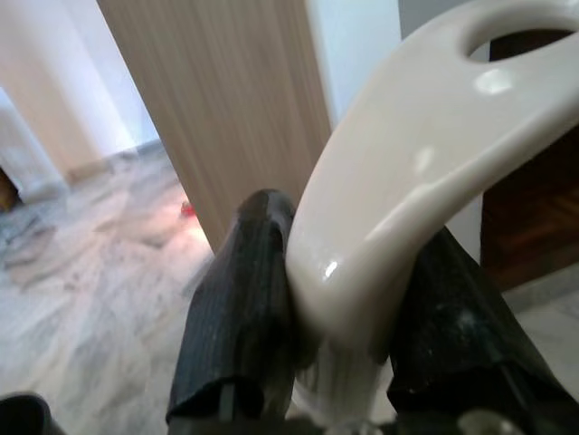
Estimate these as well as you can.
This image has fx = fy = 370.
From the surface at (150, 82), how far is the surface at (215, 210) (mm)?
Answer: about 377 mm
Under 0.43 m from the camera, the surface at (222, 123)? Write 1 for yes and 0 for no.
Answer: 0
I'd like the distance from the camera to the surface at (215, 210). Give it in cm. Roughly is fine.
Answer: about 106 cm
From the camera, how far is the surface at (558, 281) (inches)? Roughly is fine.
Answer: about 34 in
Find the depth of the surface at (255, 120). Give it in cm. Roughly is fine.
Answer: about 94 cm
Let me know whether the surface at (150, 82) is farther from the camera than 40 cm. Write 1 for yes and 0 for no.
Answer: 1
